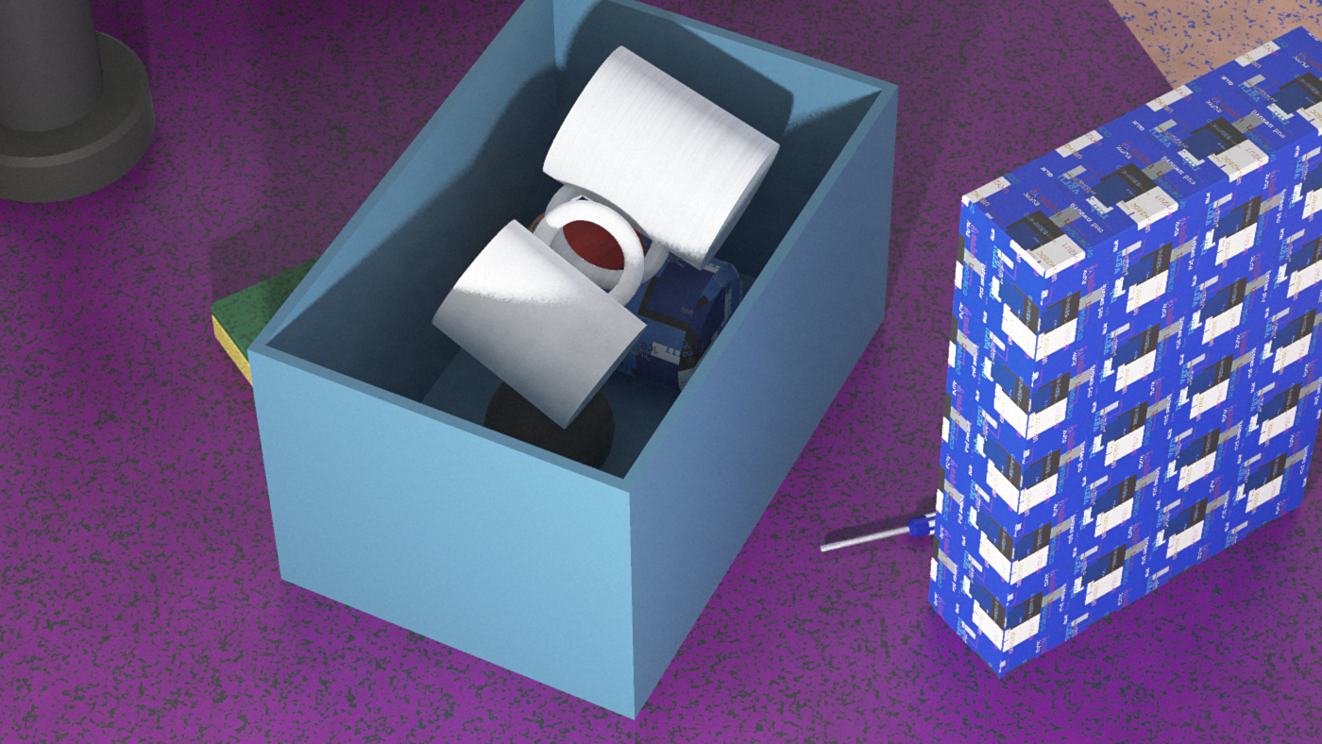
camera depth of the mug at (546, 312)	1.6 m
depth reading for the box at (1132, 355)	1.5 m
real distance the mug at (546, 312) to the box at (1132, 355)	0.3 m
